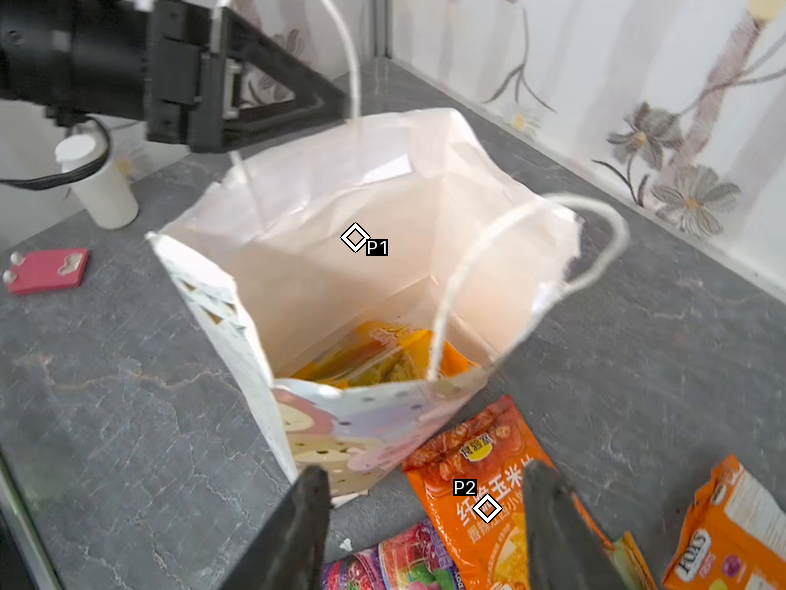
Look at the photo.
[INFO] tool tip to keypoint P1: 27.6 centimetres.
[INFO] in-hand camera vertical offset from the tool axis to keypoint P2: 27.8 centimetres down.
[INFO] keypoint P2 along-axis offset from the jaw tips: 18.1 centimetres.
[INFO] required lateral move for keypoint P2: Right.
